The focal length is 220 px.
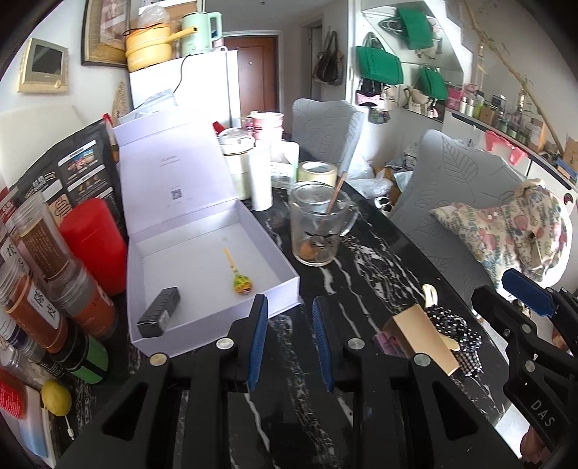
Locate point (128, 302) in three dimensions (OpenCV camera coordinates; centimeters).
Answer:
(-20.6, 7.6, 22.6)

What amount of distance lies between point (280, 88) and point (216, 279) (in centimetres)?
379.9

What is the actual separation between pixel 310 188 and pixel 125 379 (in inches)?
15.53

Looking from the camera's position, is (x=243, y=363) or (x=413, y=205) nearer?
(x=243, y=363)

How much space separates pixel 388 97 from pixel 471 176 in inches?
69.71

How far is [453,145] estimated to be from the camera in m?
0.433

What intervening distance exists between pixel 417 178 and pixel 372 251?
12.97 inches

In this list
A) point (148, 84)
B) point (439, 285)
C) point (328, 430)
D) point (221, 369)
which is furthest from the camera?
point (148, 84)

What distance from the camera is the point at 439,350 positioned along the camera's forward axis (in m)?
0.185

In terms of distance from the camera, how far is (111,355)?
216 millimetres

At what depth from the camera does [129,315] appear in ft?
0.698

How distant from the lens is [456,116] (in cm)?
105.3

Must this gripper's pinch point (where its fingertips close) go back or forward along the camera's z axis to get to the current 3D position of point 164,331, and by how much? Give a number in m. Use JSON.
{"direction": "forward", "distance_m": 0.074}

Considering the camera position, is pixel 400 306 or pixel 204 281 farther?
pixel 204 281

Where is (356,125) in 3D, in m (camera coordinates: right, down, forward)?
(0.199, -0.344, 0.554)

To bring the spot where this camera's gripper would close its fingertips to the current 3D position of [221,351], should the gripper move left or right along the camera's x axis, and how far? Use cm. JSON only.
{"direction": "left", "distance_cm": 2.5}

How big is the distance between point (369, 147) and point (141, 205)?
2197mm

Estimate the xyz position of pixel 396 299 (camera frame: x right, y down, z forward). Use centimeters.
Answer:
(16.5, 8.4, 30.3)

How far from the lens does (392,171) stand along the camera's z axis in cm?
179.0

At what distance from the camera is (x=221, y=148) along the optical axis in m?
0.423

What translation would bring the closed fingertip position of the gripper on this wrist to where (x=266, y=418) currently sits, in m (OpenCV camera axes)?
(-0.023, 0.155, 0.056)

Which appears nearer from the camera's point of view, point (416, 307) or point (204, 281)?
point (416, 307)

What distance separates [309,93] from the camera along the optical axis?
2619 mm

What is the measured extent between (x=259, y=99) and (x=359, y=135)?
350.1 centimetres

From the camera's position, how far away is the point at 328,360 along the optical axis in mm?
73

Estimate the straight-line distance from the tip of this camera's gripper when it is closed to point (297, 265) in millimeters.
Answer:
229

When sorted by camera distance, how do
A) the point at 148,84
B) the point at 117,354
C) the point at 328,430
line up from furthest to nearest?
1. the point at 148,84
2. the point at 117,354
3. the point at 328,430
